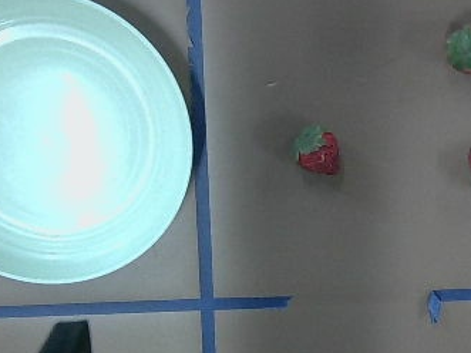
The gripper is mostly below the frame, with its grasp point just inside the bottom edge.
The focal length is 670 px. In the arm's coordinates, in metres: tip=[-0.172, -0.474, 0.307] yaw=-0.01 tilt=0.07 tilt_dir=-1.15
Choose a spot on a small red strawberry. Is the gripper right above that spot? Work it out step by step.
Small red strawberry: at (313, 145)
Spot straight below the gripper: (256, 112)
Error right in the picture ≈ 0.039 m
Error up in the picture ≈ -0.024 m
Picture right, in the arm's axes = (cos(yaw), sin(yaw)) = (cos(-0.01), sin(-0.01)) = (1.000, -0.010)
Picture up, in the arm's axes = (-sin(yaw), cos(yaw)) = (0.010, 1.000)
Move = error right × picture right + error up × picture up = 0.039 × (1.000, -0.010) + (-0.024) × (0.010, 1.000) = (0.039, -0.024) m
New position = tip + move = (-0.172, -0.474) + (0.039, -0.024) = (-0.133, -0.498) m
Distance to move = √(0.039² + (-0.024)²) = 0.046 m
Lined up (within 0.02 m)? 0.046 ≥ 0.02, so no
